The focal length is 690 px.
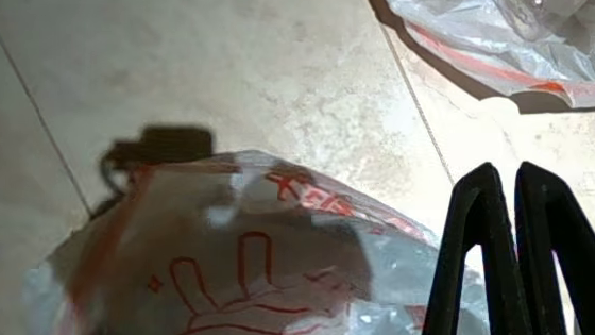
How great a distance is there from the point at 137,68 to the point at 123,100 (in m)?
0.03

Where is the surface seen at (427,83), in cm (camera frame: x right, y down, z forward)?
(12.6, -8.1, 66.3)

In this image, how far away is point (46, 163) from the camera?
664 mm

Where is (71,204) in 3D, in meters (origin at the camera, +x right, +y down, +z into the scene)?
(-0.194, 0.035, 0.663)

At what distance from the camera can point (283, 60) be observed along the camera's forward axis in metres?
0.67

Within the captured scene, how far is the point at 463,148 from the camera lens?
25.95 inches

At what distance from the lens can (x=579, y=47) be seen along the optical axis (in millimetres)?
551

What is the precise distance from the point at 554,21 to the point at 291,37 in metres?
0.24

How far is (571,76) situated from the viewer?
1.819 feet

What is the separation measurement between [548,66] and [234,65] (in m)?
0.28

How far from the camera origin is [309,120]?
66.3 cm

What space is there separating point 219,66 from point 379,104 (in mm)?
150

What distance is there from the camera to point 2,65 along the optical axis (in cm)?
66.8

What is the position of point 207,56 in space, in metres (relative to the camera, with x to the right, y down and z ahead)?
(-0.077, -0.099, 0.666)

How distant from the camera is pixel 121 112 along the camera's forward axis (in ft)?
2.18

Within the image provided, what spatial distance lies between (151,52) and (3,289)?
245 millimetres

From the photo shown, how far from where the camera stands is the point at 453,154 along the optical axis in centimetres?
65.9

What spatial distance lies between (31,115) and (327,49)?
264 millimetres
